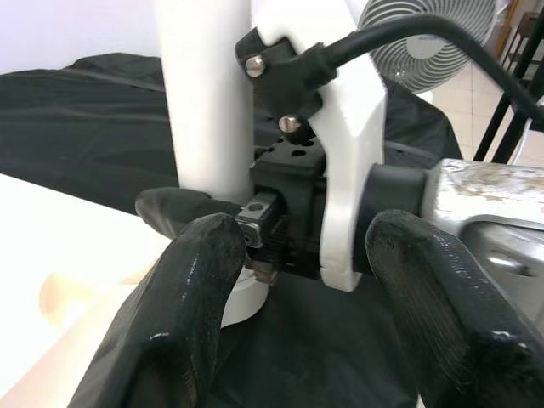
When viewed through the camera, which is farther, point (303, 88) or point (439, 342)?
point (303, 88)

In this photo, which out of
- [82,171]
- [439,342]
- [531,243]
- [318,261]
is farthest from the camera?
[82,171]

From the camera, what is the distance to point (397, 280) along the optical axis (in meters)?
0.09

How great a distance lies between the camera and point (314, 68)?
0.10m

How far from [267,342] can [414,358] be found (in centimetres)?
14.5

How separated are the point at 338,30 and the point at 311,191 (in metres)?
0.05

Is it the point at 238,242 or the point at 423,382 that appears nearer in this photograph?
the point at 423,382

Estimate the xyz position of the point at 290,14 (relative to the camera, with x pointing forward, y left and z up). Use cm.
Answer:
(10.3, -0.5, 5.7)

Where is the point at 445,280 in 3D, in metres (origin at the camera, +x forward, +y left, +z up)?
(0.063, -0.031, -0.014)

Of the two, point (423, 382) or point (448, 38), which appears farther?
point (448, 38)

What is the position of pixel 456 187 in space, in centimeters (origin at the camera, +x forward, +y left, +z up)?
(10.8, -5.7, 0.5)

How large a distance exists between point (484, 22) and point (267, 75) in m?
0.58

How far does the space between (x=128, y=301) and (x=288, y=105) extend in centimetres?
7.6

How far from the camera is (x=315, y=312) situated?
221 millimetres

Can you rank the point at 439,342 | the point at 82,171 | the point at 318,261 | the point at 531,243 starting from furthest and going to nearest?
the point at 82,171 > the point at 318,261 > the point at 531,243 > the point at 439,342

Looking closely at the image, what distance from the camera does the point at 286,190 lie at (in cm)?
13.4

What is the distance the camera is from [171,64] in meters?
0.14

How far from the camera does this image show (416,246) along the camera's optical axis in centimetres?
7.5

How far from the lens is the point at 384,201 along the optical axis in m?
0.12

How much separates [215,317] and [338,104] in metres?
0.07

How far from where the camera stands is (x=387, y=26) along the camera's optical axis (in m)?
0.09

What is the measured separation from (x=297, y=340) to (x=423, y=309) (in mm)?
151

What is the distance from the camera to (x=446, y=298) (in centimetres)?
6.1
